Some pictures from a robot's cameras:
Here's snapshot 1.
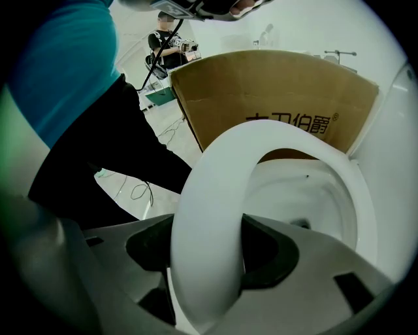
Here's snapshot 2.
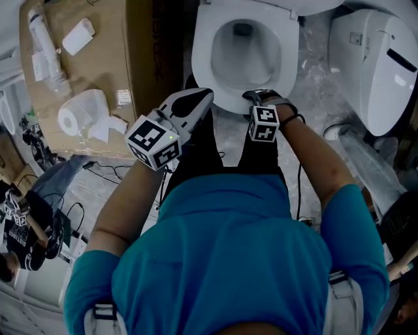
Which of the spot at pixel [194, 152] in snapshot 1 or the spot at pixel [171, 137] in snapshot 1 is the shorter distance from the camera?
the spot at pixel [194, 152] in snapshot 1
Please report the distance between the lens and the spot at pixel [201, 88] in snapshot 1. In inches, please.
about 10.5 in
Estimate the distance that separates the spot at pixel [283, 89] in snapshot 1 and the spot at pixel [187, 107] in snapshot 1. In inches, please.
about 12.8 in
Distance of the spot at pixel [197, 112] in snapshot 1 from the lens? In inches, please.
about 13.4 in
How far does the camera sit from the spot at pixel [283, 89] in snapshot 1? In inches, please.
about 8.2 in
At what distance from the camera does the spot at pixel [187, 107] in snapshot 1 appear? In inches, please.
about 13.0 in
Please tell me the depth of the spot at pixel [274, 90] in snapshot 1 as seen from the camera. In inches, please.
about 8.7 in
